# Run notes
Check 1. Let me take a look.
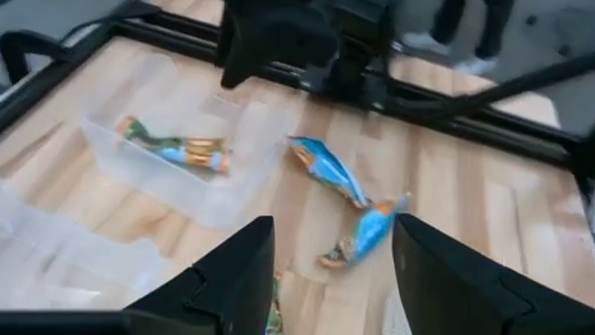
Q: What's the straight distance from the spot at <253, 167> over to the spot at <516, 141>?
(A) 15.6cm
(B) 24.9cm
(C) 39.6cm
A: C
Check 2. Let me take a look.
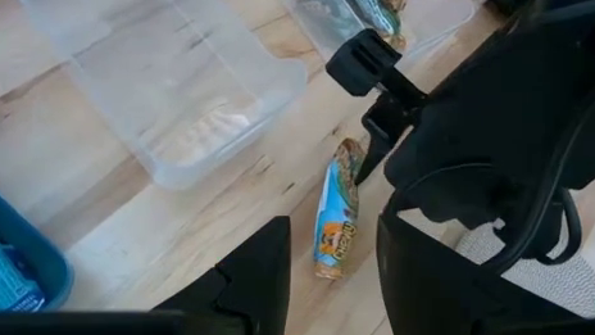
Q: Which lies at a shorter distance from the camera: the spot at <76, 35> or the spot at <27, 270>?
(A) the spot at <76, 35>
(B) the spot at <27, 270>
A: B
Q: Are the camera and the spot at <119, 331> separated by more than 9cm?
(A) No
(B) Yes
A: A
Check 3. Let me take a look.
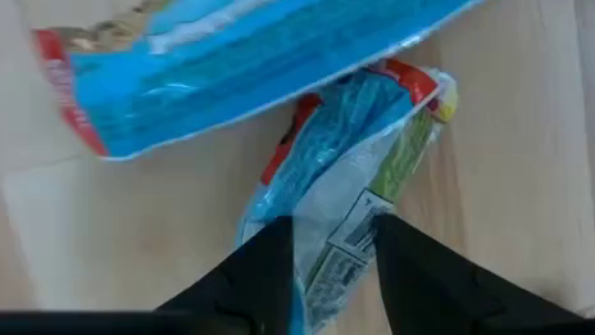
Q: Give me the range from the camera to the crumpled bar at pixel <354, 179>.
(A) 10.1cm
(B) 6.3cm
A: A
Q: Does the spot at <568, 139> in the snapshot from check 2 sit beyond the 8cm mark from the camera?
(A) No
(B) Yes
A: B
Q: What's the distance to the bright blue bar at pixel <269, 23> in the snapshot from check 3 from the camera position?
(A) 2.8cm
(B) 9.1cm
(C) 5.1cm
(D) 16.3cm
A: B
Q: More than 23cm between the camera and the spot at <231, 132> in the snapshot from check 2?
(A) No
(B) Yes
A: B
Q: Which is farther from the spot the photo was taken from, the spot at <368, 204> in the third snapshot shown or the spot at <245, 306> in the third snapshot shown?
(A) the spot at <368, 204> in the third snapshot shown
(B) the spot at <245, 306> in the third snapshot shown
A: A
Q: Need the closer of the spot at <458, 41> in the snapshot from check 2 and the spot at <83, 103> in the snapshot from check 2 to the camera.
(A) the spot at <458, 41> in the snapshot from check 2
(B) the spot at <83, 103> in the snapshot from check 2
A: B
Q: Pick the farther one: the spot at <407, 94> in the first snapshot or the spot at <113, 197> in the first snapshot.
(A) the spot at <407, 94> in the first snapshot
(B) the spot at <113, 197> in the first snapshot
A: A
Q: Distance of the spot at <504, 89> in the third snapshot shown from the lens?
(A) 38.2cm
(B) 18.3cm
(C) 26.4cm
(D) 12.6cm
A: D
